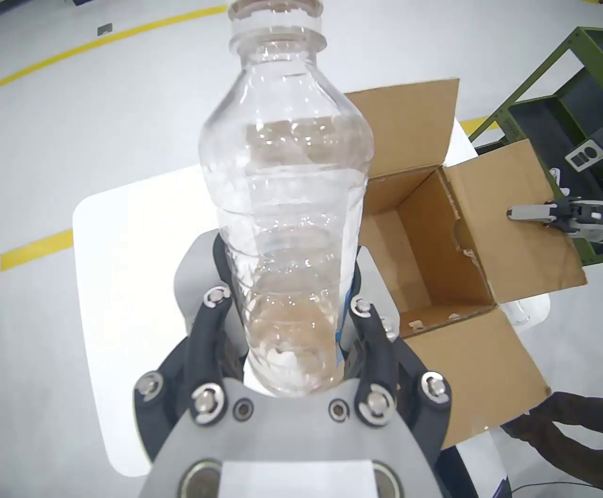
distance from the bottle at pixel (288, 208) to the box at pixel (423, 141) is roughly 341 mm
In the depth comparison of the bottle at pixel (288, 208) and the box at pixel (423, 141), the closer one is the bottle.
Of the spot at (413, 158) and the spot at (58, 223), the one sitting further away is the spot at (58, 223).
